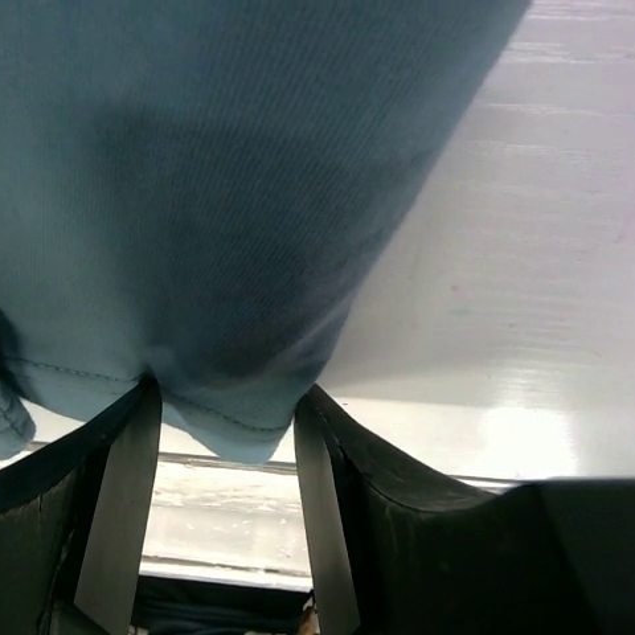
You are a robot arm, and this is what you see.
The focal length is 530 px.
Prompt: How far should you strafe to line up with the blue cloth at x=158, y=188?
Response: left by 0.3 in

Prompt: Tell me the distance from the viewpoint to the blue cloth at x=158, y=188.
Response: ~3.3 in

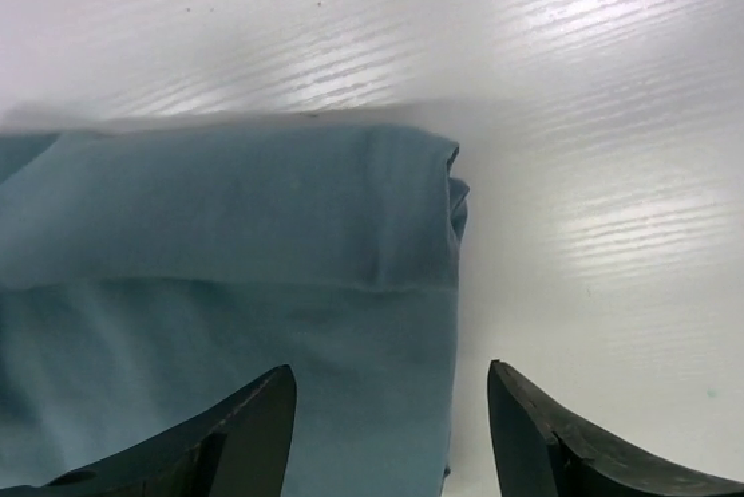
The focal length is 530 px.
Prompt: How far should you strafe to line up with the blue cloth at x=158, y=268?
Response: left by 3.4 in

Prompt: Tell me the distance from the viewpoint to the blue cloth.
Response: ~7.6 in

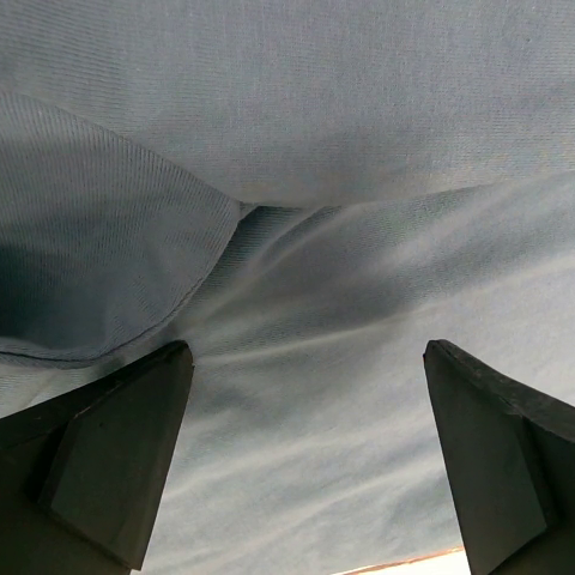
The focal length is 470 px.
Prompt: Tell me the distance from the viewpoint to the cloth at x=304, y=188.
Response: ~4.3 in

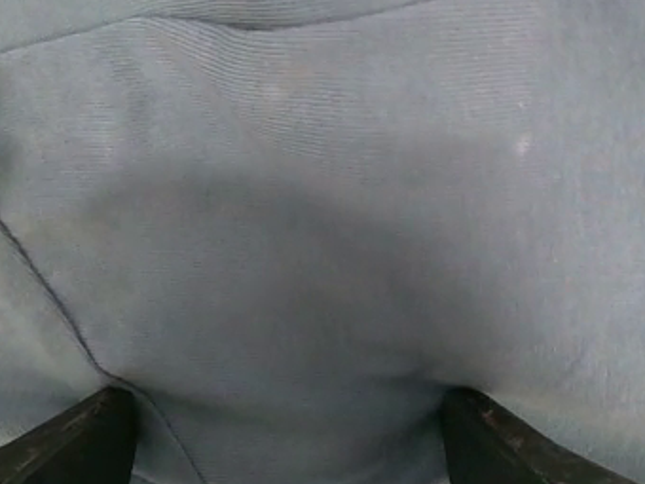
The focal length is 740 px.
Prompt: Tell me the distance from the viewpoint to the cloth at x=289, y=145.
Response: ~4.8 in

